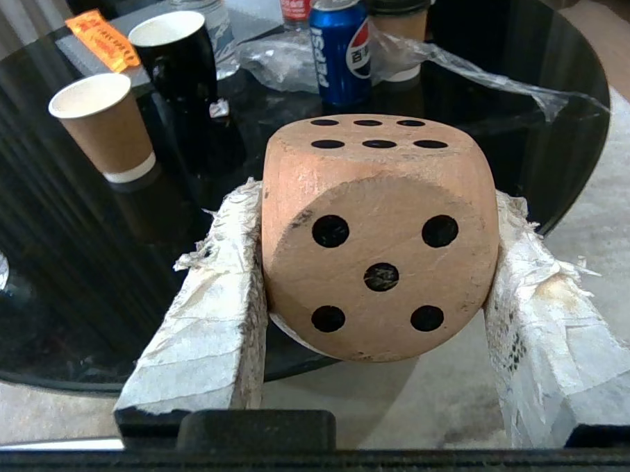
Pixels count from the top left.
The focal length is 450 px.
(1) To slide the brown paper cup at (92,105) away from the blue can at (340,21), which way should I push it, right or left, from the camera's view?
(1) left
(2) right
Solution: 1
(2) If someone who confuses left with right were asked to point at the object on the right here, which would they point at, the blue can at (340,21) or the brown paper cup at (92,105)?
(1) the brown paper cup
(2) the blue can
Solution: 1
